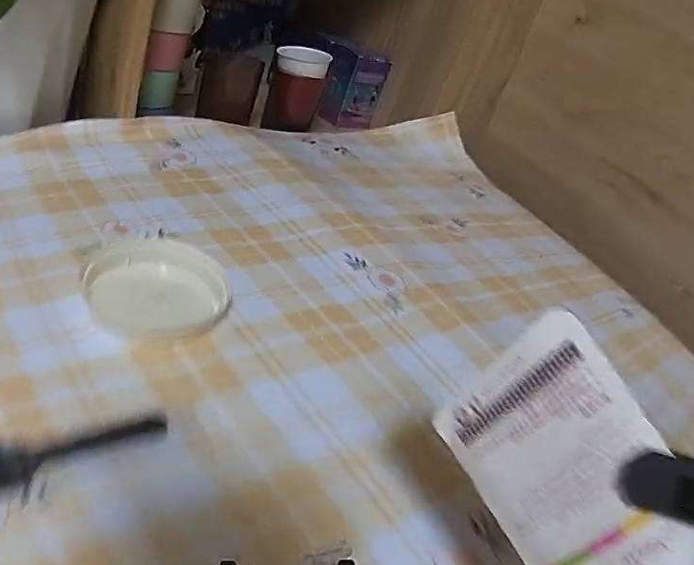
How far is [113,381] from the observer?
275 millimetres

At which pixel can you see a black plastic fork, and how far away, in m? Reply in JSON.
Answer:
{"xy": [45, 452], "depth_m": 0.226}

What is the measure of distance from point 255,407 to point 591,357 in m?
0.175

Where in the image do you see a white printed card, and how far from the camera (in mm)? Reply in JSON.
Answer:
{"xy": [564, 460], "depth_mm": 183}

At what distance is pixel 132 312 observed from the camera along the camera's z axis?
0.320 m

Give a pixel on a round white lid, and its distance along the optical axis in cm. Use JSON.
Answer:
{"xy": [156, 288], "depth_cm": 34.5}

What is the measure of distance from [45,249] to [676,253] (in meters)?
0.677

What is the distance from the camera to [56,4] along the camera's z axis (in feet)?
1.367

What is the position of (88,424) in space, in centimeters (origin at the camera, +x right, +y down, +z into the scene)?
(-12.0, 6.2, 24.7)

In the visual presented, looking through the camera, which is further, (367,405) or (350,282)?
(350,282)

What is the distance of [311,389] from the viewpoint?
0.318 meters

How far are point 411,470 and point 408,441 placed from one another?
0.020 m

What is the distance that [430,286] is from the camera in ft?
1.491

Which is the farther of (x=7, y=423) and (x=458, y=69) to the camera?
(x=458, y=69)

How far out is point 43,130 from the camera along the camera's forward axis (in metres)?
0.472

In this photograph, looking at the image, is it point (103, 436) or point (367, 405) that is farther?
point (367, 405)

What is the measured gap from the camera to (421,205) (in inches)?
23.76

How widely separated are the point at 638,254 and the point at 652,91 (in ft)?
0.701

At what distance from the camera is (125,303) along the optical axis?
1.065ft

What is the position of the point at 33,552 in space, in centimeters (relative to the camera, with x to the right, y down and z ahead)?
(-12.2, 10.0, 18.7)
